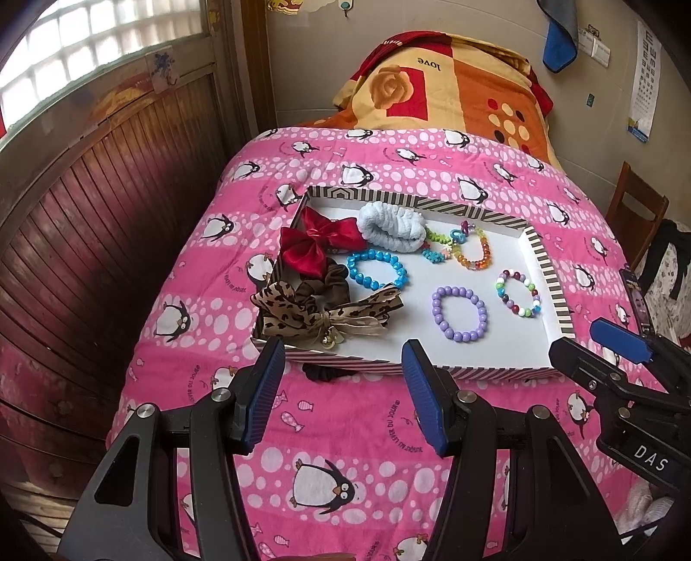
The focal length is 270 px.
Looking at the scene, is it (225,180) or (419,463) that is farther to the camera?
(225,180)

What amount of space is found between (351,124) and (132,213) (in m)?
0.503

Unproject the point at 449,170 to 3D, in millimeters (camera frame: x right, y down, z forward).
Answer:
(186, -195, 404)

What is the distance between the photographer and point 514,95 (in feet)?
1.444

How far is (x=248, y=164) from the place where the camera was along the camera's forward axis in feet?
1.346

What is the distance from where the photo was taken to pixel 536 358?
0.761ft

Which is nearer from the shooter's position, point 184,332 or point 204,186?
point 184,332

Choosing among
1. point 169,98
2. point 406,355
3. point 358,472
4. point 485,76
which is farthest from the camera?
point 485,76

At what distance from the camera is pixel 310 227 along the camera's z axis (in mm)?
298

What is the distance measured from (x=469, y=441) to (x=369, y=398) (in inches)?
6.88

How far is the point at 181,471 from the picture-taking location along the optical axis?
16.4 centimetres

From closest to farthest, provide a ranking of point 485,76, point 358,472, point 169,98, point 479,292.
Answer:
point 358,472 → point 479,292 → point 169,98 → point 485,76

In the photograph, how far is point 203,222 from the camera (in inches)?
13.48

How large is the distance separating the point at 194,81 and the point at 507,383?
2.340 feet

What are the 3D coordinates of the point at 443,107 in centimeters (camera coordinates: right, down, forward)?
(21.7, -37.5, 45.0)

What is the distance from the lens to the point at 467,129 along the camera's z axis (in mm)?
446

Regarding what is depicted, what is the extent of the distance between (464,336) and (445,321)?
0.025 m

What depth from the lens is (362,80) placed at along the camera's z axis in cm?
50.9

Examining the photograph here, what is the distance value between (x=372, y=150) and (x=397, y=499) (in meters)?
0.501

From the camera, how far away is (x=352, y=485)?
17.4 centimetres

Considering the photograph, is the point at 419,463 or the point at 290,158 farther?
the point at 290,158

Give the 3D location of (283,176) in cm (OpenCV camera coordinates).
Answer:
(-9.3, -16.8, 39.1)

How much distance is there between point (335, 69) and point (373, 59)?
0.483ft
